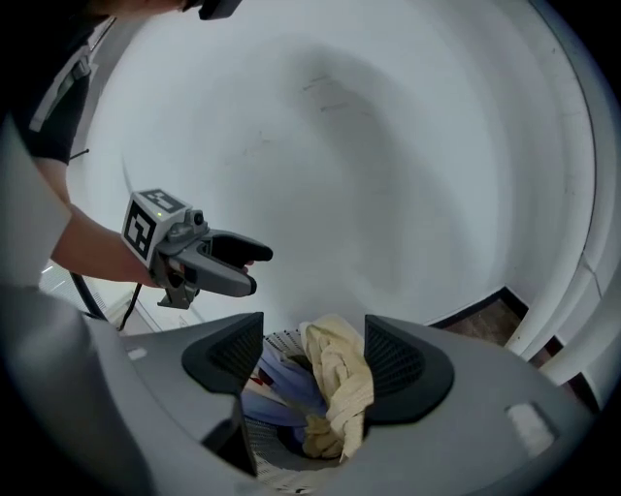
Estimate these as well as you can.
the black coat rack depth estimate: Not in this picture
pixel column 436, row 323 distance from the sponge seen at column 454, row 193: Not visible
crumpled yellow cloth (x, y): column 340, row 378
